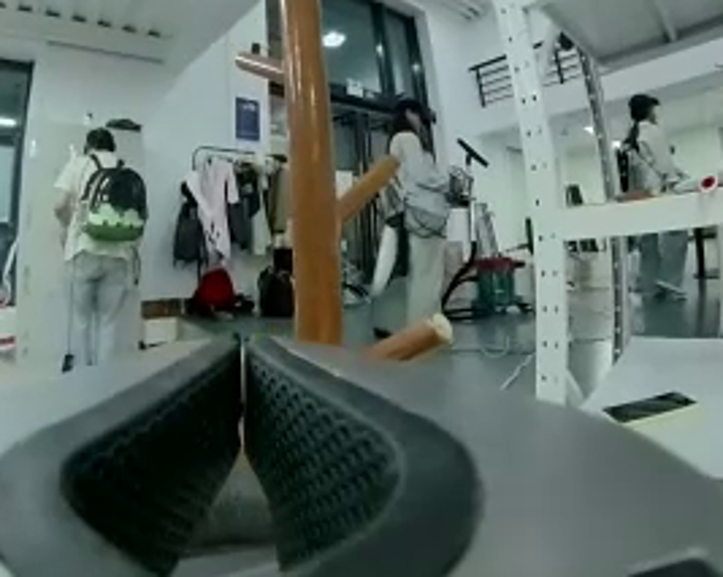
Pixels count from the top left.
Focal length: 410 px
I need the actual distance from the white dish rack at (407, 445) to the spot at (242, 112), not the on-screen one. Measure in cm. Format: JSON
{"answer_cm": null}
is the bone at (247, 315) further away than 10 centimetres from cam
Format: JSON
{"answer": null}
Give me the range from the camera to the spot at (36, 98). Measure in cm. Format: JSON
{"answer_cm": 233}
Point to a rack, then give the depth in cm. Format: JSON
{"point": [304, 28], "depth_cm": 24}
